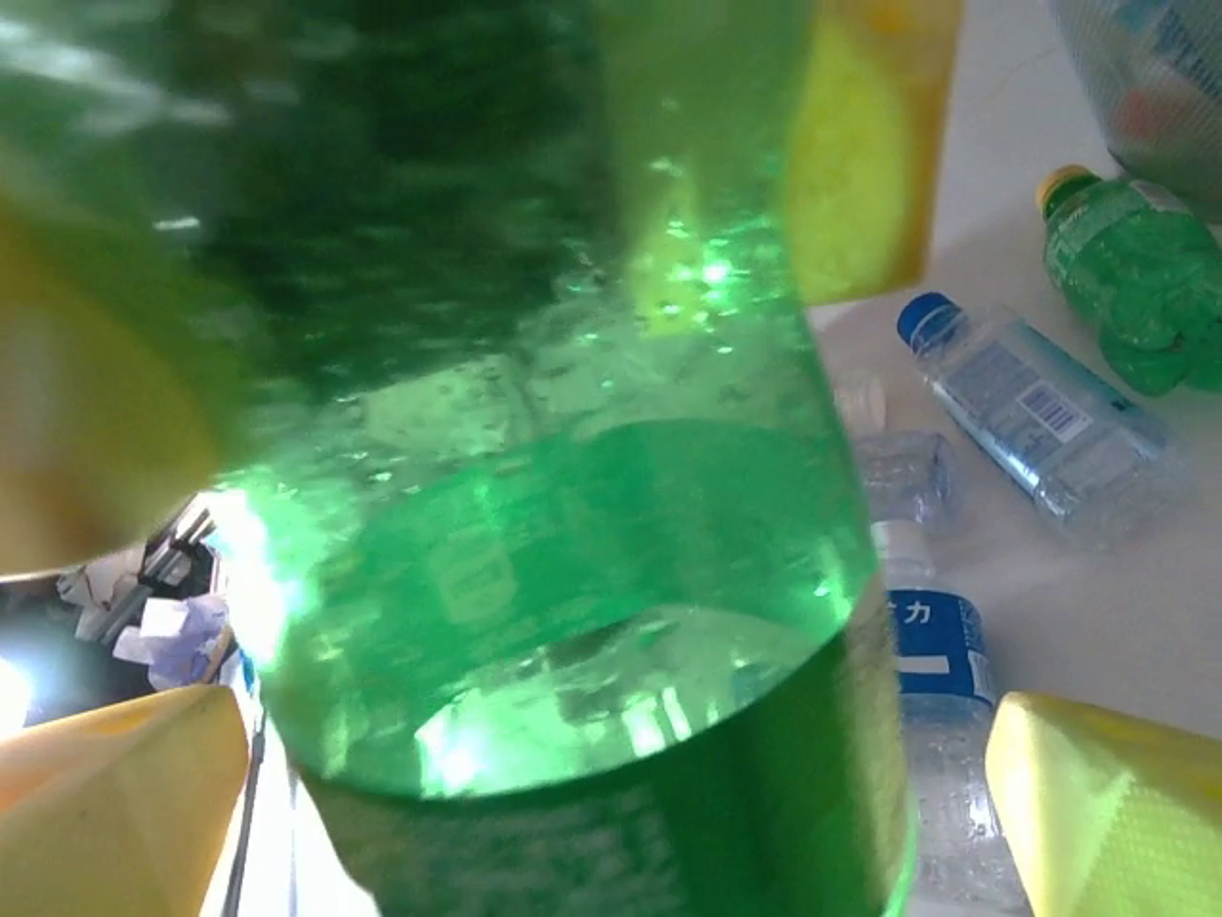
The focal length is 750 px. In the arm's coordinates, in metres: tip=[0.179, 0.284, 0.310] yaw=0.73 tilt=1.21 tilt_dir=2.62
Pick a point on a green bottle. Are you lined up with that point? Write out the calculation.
Green bottle: at (1135, 262)
Spot straight below the gripper: (1115, 912)
Gap right in the picture ≈ 0.102 m
Gap up in the picture ≈ 0.234 m
Picture right, in the arm's axes = (cos(yaw), sin(yaw)) = (cos(0.73), sin(0.73)) = (0.745, 0.667)
Picture up, in the arm's axes = (-sin(yaw), cos(yaw)) = (-0.667, 0.745)
Move = gap right · picture right + gap up · picture up = 0.102 · (0.745, 0.667) + 0.234 · (-0.667, 0.745) = (-0.080, 0.242) m
Goal = tip + move = (0.179, 0.284) + (-0.080, 0.242) = (0.099, 0.526) m
Distance to move = √((-0.080)² + 0.242²) = 0.255 m
Lined up (within 0.02 m)? 0.255 ≥ 0.02, so no
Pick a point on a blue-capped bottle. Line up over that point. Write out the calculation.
Blue-capped bottle: at (965, 868)
Spot straight below the gripper: (1115, 912)
Gap right in the picture ≈ -0.051 m
Gap up in the picture ≈ 0.018 m
Picture right, in the arm's axes = (cos(yaw), sin(yaw)) = (cos(0.73), sin(0.73)) = (0.745, 0.667)
Picture up, in the arm's axes = (-sin(yaw), cos(yaw)) = (-0.667, 0.745)
Move = gap right · picture right + gap up · picture up = -0.051 · (0.745, 0.667) + 0.018 · (-0.667, 0.745) = (-0.050, -0.021) m
Goal = tip + move = (0.179, 0.284) + (-0.050, -0.021) = (0.129, 0.263) m
Distance to move = √((-0.050)² + (-0.021)²) = 0.054 m
Lined up already (within 0.02 m)? 0.054 ≥ 0.02, so no
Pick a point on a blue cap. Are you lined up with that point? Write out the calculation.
Blue cap: at (927, 316)
Spot straight below the gripper: (1115, 912)
Gap right in the picture ≈ 0.012 m (as if seen from straight overhead; perspective puts the point's pixel left of the landing spot)
Gap up in the picture ≈ 0.275 m
Picture right, in the arm's axes = (cos(yaw), sin(yaw)) = (cos(0.73), sin(0.73)) = (0.745, 0.667)
Picture up, in the arm's axes = (-sin(yaw), cos(yaw)) = (-0.667, 0.745)
Move = gap right · picture right + gap up · picture up = 0.012 · (0.745, 0.667) + 0.275 · (-0.667, 0.745) = (-0.174, 0.213) m
Goal = tip + move = (0.179, 0.284) + (-0.174, 0.213) = (0.005, 0.497) m
Distance to move = √((-0.174)² + 0.213²) = 0.275 m
Lined up (within 0.02 m)? 0.275 ≥ 0.02, so no
